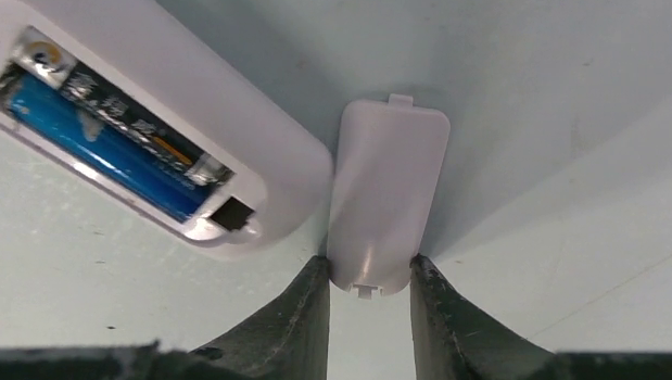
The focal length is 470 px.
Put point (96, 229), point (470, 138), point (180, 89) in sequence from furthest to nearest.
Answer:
point (96, 229) → point (470, 138) → point (180, 89)

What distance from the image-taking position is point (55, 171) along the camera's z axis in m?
0.131

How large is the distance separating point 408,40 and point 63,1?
0.219 feet

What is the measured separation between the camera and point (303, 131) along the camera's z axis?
4.30 inches

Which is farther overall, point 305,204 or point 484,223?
point 484,223

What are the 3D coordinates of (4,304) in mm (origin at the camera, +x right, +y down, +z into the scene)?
(-112, 39, 165)

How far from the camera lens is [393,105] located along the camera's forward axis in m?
0.113

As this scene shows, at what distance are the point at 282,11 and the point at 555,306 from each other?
13.5 cm

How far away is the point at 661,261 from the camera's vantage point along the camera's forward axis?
0.147 metres

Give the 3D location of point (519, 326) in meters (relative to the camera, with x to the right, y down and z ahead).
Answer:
(0.069, 0.052, 0.170)

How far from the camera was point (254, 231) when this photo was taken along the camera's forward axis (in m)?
0.114

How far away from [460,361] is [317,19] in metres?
0.076

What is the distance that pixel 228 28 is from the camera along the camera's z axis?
10.6 cm

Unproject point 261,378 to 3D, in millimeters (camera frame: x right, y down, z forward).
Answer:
(-8, 20, 49)

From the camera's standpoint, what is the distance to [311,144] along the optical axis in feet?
0.357

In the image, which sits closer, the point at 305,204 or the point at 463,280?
the point at 305,204

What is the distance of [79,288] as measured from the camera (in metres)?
0.160

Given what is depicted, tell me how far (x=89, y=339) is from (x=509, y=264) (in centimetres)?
15.4

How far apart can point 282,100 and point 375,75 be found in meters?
0.023

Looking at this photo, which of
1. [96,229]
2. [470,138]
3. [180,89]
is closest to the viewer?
[180,89]

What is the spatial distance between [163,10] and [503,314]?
0.467 ft

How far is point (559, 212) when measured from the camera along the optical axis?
0.135 meters

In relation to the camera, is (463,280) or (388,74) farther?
(463,280)
